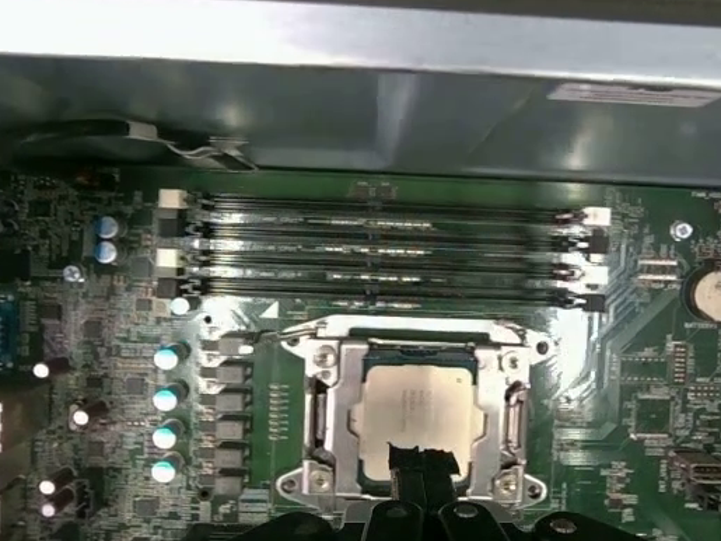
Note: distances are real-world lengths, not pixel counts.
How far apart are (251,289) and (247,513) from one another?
8.6 cm

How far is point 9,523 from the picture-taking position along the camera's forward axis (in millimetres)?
207

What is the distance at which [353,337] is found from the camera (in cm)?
20.7

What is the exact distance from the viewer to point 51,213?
212 millimetres

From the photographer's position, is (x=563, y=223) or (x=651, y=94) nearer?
(x=651, y=94)

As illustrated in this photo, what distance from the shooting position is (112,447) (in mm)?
215

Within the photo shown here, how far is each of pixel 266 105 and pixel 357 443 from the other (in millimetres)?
128

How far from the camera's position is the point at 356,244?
0.684ft

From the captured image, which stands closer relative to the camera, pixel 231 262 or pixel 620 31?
pixel 620 31

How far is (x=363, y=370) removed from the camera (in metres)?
0.206

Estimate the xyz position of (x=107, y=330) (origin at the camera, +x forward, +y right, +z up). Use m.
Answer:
(0.213, -0.095, -0.022)

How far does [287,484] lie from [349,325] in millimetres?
65

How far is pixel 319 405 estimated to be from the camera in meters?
0.208

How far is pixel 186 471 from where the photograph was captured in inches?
8.47

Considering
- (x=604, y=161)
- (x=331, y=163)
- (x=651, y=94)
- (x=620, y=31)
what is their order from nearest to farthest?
(x=620, y=31) → (x=651, y=94) → (x=604, y=161) → (x=331, y=163)

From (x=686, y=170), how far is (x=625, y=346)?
0.073 metres

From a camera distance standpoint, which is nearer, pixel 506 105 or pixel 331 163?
pixel 506 105

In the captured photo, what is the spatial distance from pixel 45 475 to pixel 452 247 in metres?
0.177

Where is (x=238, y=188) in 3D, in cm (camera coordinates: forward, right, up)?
(20.9, -4.5, 3.1)

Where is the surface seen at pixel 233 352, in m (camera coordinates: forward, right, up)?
(0.207, -0.047, -0.030)

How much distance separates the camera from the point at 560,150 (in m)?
0.155

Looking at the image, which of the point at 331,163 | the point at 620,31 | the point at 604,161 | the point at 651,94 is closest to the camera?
the point at 620,31

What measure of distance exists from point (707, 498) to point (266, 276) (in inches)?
7.38
